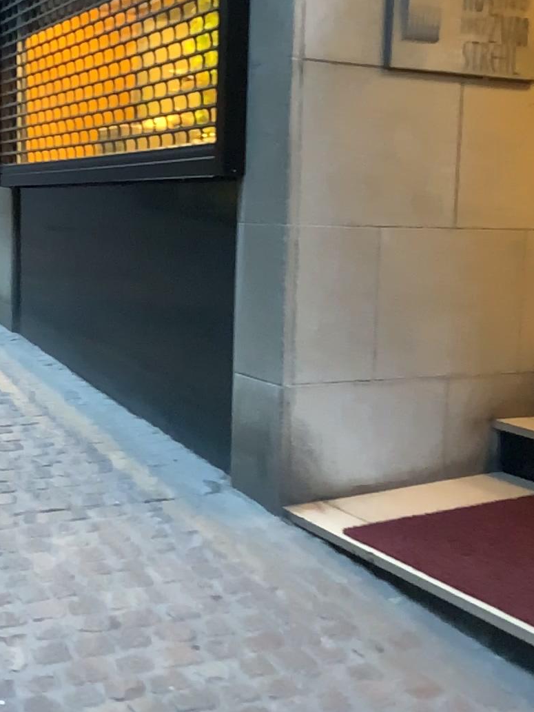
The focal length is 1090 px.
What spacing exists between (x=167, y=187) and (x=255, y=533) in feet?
4.74

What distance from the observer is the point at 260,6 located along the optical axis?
343 cm

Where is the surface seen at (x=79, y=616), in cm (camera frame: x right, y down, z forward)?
(-46, 64, 269)

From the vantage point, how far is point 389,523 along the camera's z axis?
10.7 feet

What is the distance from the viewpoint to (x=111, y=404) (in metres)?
4.65

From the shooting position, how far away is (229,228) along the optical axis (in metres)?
3.70

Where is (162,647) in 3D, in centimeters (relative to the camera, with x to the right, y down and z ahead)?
(-24, 67, 256)

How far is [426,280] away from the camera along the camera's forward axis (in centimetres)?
367

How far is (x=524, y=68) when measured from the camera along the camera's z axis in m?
3.75

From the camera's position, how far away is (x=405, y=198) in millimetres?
3579

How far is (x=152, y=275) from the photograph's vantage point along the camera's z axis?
13.8ft

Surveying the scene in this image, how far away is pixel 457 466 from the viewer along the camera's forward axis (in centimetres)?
379

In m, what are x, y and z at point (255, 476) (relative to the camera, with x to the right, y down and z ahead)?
(-0.04, 0.39, 3.58)
